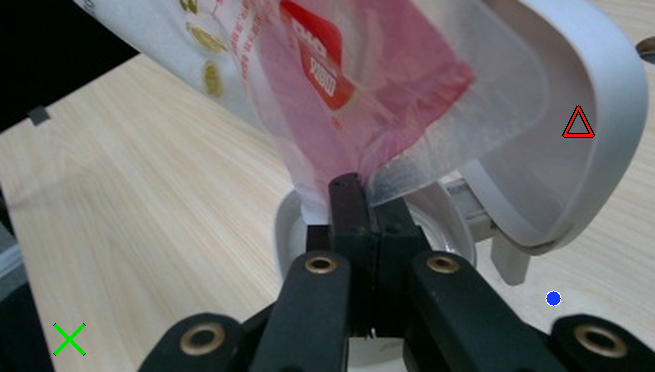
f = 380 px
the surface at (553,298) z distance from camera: 22 centimetres
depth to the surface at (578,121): 9 centimetres
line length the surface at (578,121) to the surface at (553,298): 17 centimetres
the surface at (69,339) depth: 27 centimetres
